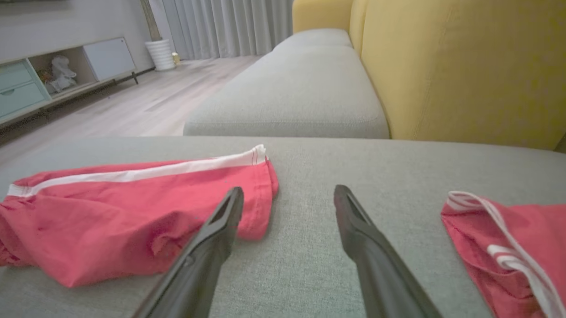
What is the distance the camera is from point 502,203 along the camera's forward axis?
8.93 inches

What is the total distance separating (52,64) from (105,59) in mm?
428

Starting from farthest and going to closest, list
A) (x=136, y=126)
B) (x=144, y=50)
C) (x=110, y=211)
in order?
(x=144, y=50) → (x=136, y=126) → (x=110, y=211)

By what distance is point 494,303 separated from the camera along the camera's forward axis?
14.0 cm

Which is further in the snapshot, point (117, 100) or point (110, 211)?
point (117, 100)

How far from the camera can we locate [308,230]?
0.212 m

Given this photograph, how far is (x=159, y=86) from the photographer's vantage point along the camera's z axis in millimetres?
2474

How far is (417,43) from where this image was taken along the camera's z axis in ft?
1.479

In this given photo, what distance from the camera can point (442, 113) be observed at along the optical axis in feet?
1.426

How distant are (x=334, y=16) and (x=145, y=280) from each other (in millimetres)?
2825

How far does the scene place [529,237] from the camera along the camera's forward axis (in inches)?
6.18

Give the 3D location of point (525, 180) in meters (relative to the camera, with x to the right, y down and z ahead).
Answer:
(0.296, 0.025, 0.259)

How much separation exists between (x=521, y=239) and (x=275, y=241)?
0.637ft

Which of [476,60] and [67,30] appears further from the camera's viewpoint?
[67,30]

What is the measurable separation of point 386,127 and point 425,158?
0.266 meters

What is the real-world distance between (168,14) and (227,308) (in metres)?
4.531

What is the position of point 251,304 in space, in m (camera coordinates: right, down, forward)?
(-0.024, 0.110, 0.162)

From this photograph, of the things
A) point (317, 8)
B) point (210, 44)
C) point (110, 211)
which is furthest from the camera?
point (210, 44)

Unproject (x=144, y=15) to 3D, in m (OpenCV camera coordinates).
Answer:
(-1.878, -1.944, 3.124)

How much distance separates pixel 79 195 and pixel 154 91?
2.410m

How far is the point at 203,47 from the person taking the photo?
3774mm

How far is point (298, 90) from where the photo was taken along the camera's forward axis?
2.154 ft
